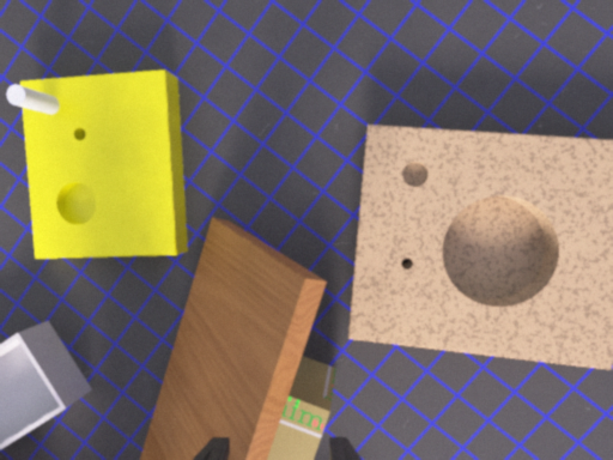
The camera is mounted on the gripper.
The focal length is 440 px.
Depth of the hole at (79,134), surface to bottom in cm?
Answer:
0.8cm.
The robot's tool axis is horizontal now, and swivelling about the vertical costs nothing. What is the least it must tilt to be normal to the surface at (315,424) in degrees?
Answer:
90 deg.
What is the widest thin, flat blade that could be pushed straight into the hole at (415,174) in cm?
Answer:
1.1cm.
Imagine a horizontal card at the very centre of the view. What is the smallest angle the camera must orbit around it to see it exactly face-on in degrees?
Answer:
8 deg.
